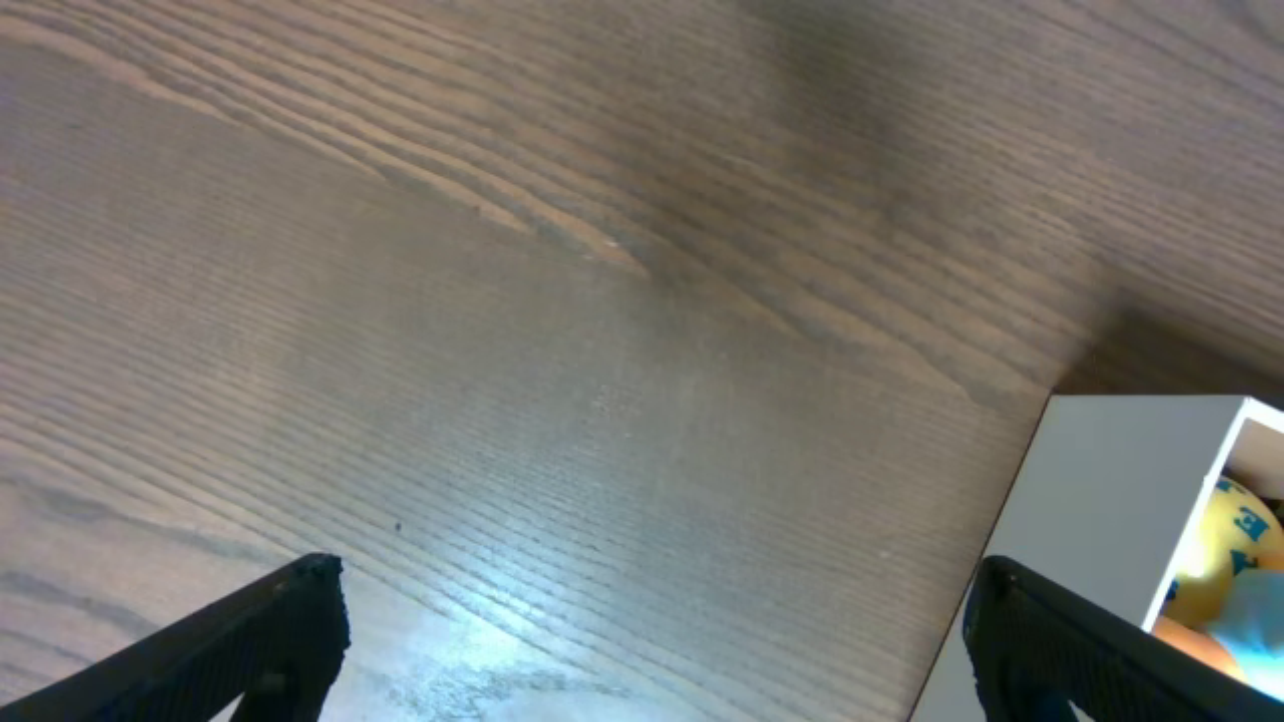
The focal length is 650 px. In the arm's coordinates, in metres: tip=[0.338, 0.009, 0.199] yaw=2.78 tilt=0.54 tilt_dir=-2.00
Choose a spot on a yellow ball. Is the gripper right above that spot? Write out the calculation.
Yellow ball: at (1236, 532)
Spot straight below the gripper: (628, 471)
Error right in the picture: about 0.232 m
Error up in the picture: about -0.017 m
Picture right, in the arm's axes = (cos(yaw), sin(yaw)) = (cos(2.78), sin(2.78)) = (-0.935, 0.354)
Picture up, in the arm's axes = (-sin(yaw), cos(yaw)) = (-0.354, -0.935)
Move = error right * picture right + error up * picture up = 0.232 * (-0.935, 0.354) + (-0.017) * (-0.354, -0.935) = (-0.211, 0.098) m
Target = tip + move = (0.338, 0.009) + (-0.211, 0.098) = (0.127, 0.107) m
Length of the move = sqrt((-0.211)^2 + 0.098^2) = 0.233 m
Lined up (within 0.02 m)? 0.233 >= 0.02, so no
